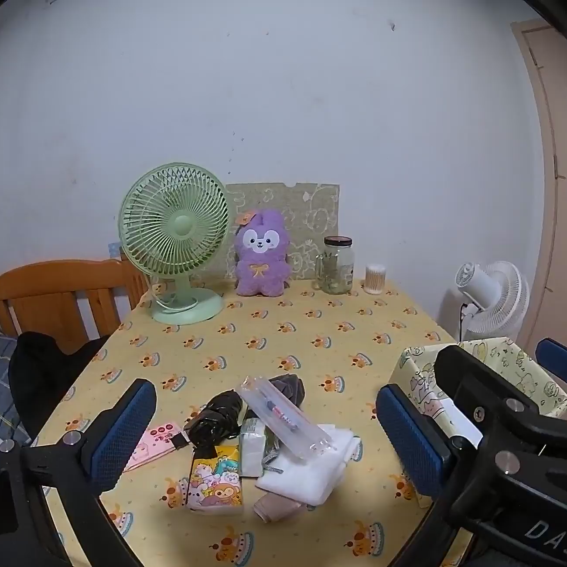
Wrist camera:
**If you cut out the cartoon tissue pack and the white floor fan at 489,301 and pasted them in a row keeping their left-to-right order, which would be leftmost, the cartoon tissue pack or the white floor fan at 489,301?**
The cartoon tissue pack

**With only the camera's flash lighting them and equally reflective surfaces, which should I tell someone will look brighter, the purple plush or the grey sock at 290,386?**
The grey sock

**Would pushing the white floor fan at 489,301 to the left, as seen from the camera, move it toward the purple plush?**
Yes

